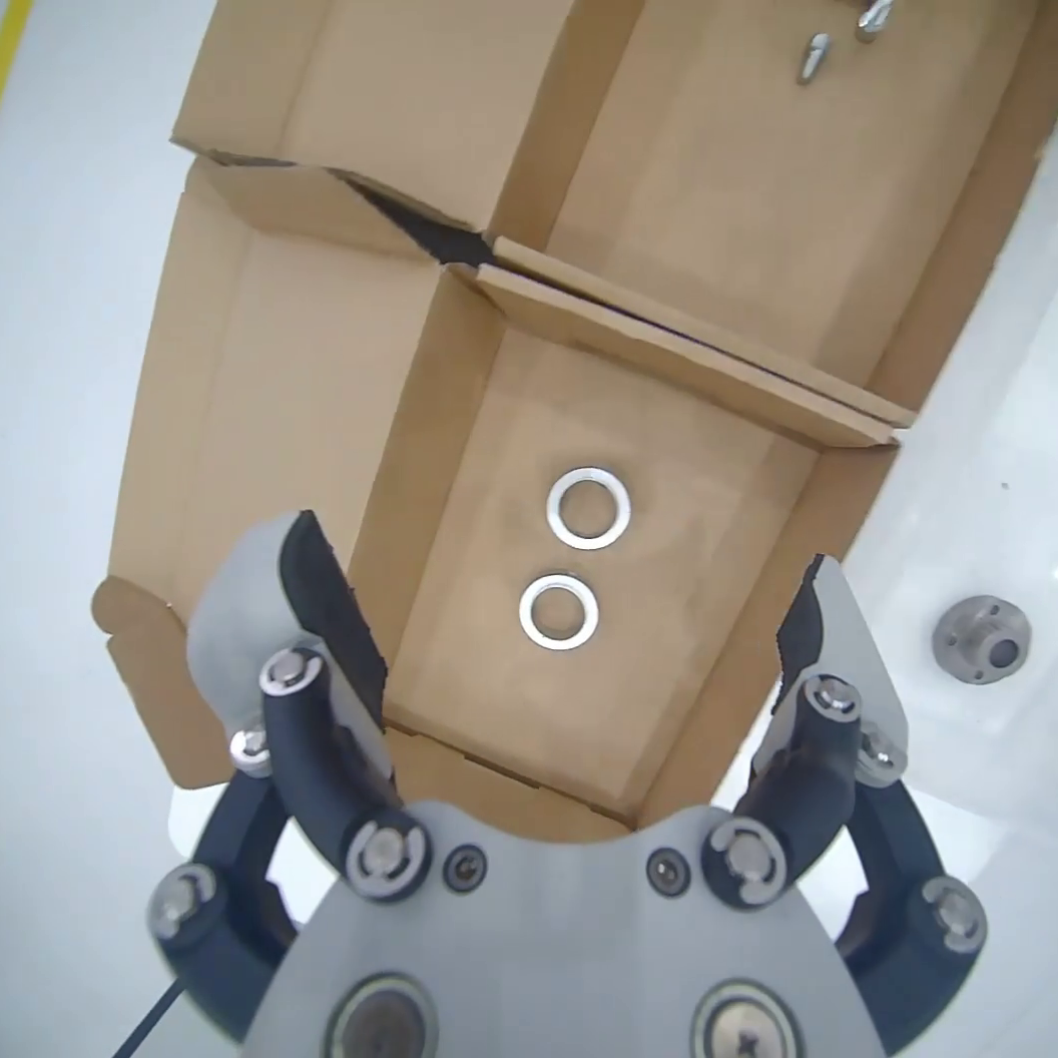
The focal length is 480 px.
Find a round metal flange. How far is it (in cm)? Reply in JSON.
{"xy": [981, 640], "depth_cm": 26.7}
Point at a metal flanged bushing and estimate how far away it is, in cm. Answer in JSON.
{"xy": [580, 475], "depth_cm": 28.4}
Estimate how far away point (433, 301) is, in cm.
22.8
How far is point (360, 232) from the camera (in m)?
0.235
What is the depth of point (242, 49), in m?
0.273
